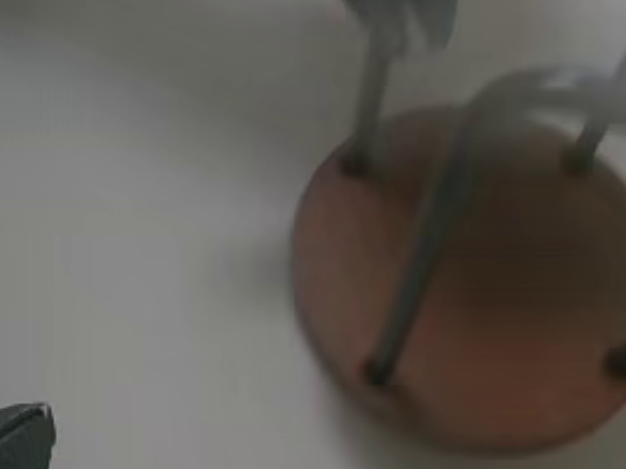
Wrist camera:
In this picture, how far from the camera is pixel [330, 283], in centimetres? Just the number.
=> 26.2
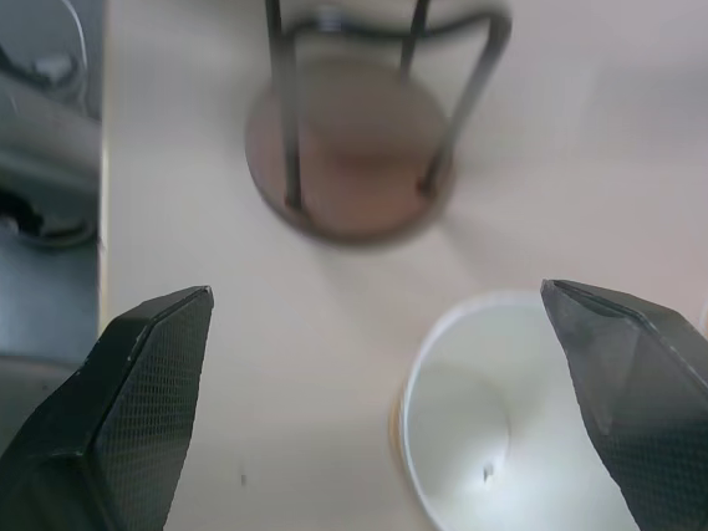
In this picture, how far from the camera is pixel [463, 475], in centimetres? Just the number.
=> 21.0
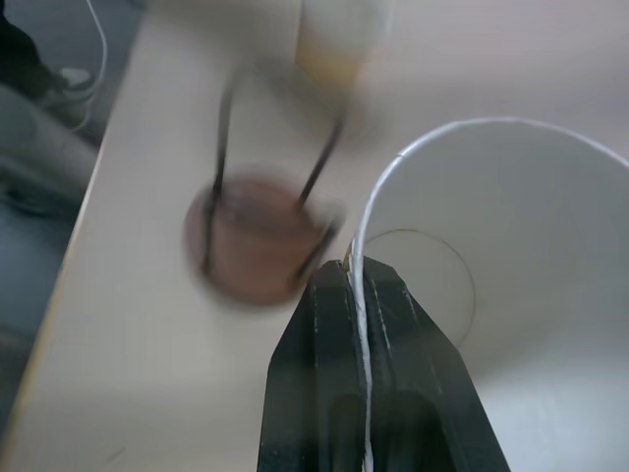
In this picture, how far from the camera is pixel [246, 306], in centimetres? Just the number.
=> 26.7
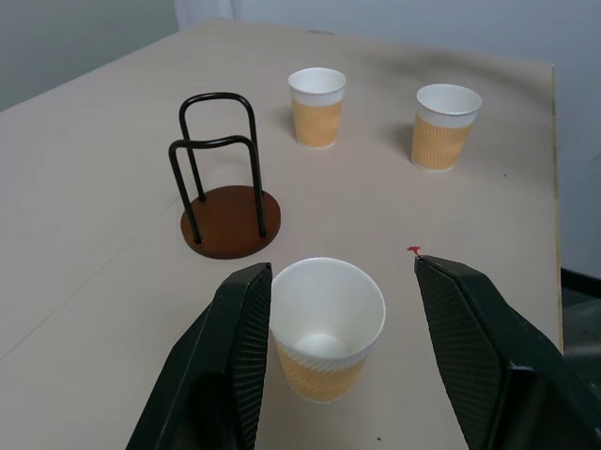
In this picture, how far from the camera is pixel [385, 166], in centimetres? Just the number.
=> 42.7
